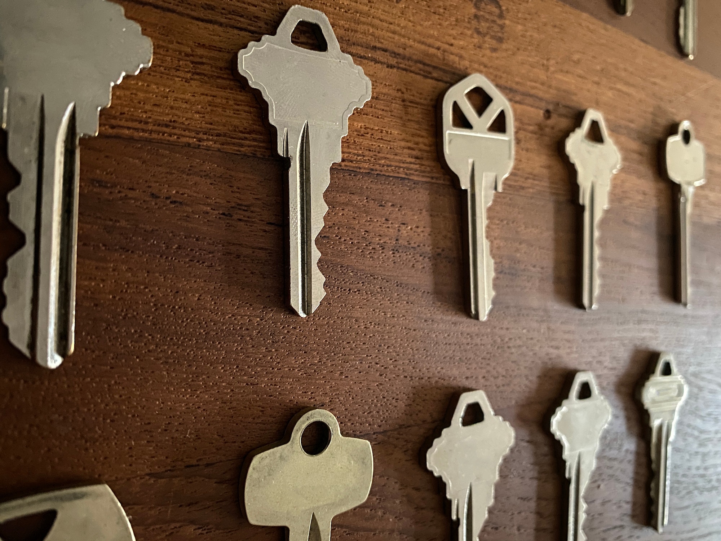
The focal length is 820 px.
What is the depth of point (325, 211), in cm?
14.8
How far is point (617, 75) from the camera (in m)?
0.197
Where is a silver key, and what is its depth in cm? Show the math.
Location: (305, 131)
Endpoints: (300, 5), (309, 313)
Apparent span = √((309 − 300)² + (313 − 5)²) = 308 px
Actual span ≈ 5.5 cm
Distance from the camera = focal length × actual span / apparent span = 820 × 5.5 / 308 = 14.6 cm
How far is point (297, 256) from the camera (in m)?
0.145
